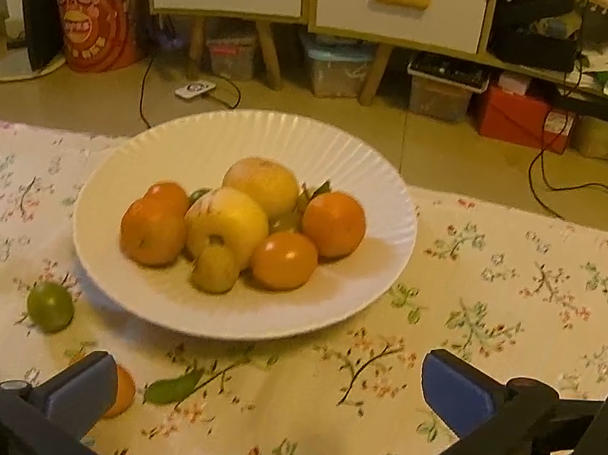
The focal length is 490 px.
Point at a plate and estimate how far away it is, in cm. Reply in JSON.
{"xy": [377, 274], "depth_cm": 26.2}
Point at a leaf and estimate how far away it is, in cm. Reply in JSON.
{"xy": [172, 388], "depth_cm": 24.8}
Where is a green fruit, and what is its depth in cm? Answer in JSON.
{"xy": [48, 305], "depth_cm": 26.2}
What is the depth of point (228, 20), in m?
1.09
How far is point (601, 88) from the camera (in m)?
0.84
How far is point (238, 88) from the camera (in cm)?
117.7
